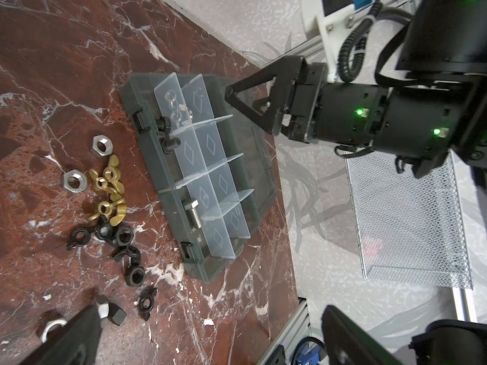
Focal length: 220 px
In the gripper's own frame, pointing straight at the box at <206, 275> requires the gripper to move down.
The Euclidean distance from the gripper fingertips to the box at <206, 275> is 247 mm.
